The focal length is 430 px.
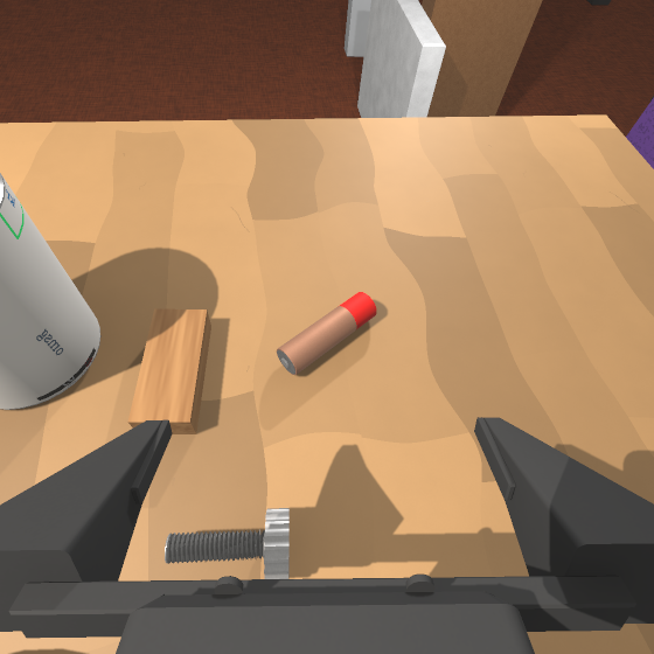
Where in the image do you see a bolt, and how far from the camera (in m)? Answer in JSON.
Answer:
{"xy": [238, 545], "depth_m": 0.183}

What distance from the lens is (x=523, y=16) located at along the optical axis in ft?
4.159

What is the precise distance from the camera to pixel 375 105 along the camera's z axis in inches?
57.26

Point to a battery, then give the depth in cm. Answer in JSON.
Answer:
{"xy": [326, 333], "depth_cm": 24.6}

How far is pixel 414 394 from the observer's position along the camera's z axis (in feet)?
0.813

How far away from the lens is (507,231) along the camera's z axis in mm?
329

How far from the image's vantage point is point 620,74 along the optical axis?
2019 millimetres

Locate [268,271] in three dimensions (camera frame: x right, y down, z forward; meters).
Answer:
(-0.040, -0.038, 0.291)

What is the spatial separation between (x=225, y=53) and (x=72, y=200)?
1918 mm

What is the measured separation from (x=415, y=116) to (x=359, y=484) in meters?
1.184

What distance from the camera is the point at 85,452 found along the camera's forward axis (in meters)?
0.217

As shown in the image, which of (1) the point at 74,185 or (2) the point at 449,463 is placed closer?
(2) the point at 449,463

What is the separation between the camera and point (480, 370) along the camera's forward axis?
26.0cm

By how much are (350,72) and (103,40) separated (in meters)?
1.079

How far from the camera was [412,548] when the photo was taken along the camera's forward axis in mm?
203

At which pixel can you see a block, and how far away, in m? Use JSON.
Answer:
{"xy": [173, 370], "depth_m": 0.226}

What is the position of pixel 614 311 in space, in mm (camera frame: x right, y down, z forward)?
(197, -11, 293)

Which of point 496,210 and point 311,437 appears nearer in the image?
point 311,437

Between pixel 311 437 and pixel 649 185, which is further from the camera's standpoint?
pixel 649 185

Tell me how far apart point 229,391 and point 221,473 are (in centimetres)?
4.5
